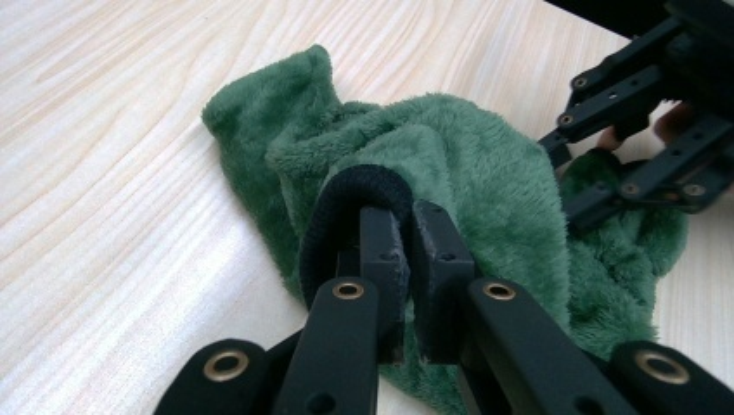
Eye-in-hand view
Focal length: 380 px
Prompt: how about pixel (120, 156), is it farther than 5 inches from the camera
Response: Yes

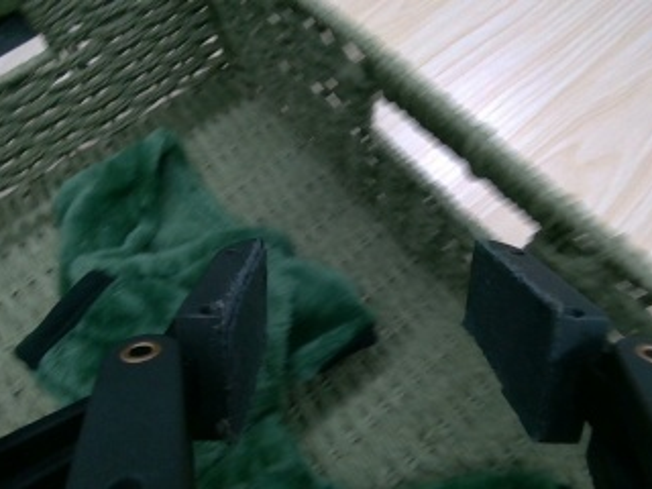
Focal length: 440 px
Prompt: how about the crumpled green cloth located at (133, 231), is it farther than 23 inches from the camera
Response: No

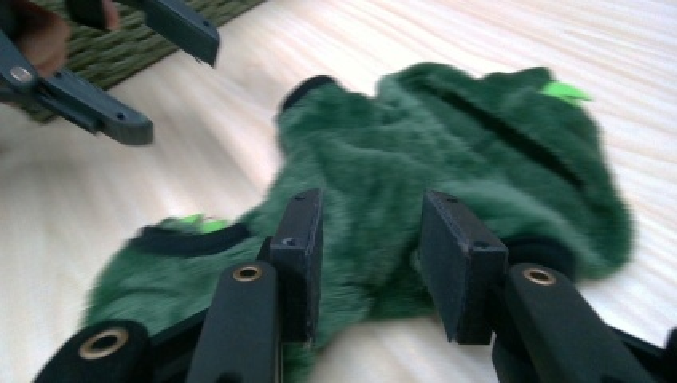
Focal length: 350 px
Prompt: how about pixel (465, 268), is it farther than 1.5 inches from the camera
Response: Yes

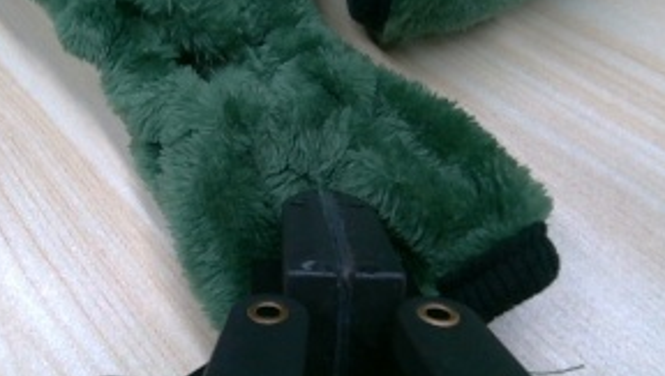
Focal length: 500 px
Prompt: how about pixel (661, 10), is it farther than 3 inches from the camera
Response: Yes

